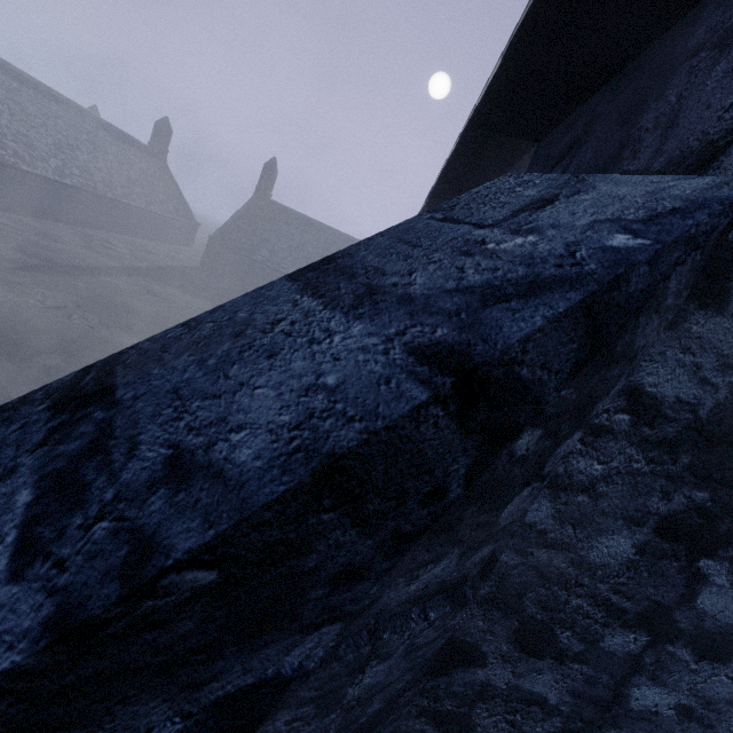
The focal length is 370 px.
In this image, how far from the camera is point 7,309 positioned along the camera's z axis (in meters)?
11.8

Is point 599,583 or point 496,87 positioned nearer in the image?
point 599,583

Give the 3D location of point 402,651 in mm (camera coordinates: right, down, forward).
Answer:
(99, 785, 1011)

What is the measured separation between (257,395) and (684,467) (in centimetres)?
118

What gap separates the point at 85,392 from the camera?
77 centimetres

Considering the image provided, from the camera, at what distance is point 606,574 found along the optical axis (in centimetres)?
112

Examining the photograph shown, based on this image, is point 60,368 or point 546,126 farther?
point 60,368

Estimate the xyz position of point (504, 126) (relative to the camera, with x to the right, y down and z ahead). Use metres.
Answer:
(0.96, -1.67, 2.55)

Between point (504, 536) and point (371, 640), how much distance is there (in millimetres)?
504

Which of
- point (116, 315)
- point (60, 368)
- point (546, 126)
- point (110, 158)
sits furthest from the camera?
point (110, 158)

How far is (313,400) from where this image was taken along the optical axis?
561 millimetres

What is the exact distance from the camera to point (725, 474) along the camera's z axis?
104 centimetres

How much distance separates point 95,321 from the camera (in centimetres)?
1383

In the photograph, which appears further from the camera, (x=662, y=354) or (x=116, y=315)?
(x=116, y=315)

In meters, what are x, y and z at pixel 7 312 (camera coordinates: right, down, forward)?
(-11.42, -1.73, 11.66)

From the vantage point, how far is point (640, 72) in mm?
1560

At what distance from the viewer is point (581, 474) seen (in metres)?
1.04

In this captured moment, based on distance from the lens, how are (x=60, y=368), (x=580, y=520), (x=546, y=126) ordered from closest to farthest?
(x=580, y=520)
(x=546, y=126)
(x=60, y=368)

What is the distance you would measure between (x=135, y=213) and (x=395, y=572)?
146 feet

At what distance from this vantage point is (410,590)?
0.91m

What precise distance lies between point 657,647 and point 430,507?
3.70 feet

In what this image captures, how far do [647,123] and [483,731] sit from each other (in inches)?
88.1

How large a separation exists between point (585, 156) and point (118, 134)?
50.0 m
